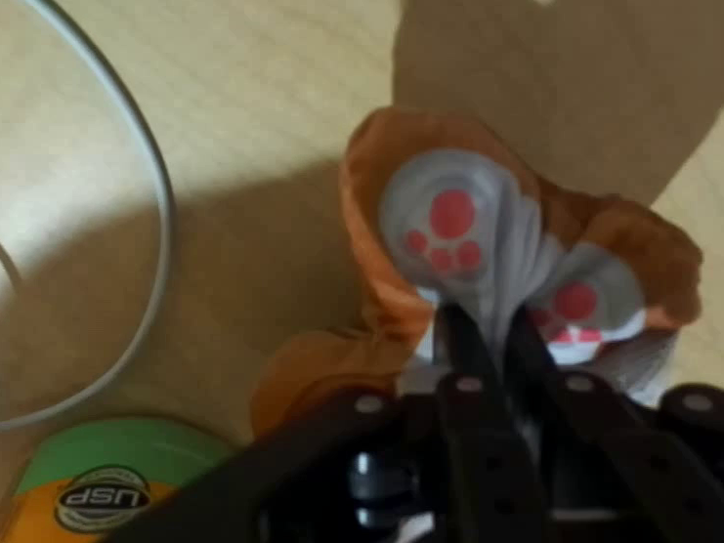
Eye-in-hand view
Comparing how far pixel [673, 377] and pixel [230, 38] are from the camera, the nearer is pixel [230, 38].
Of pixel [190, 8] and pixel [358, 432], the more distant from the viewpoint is pixel [190, 8].
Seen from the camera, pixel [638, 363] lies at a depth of 16 cm.
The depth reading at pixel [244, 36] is 18 cm.
